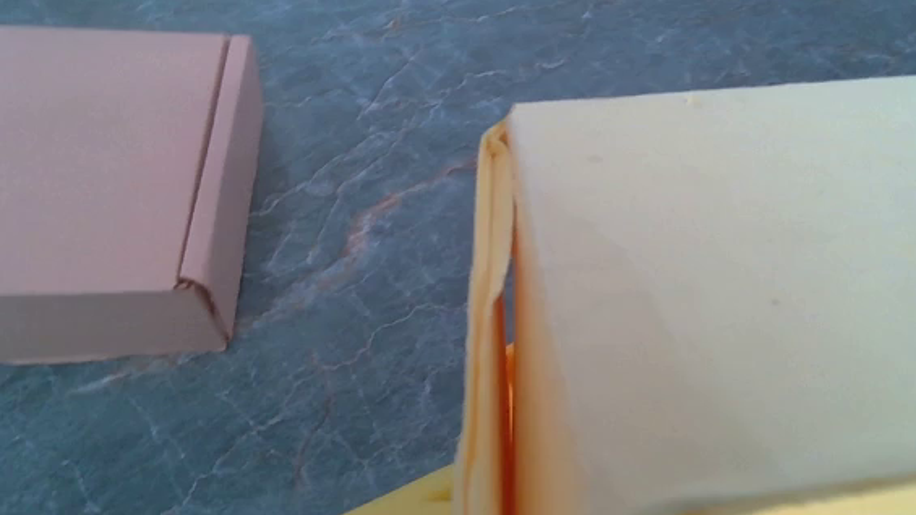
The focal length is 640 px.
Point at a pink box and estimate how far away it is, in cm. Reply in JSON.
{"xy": [132, 128], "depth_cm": 19.6}
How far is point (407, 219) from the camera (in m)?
0.242
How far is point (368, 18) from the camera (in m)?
0.298
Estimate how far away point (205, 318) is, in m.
0.188
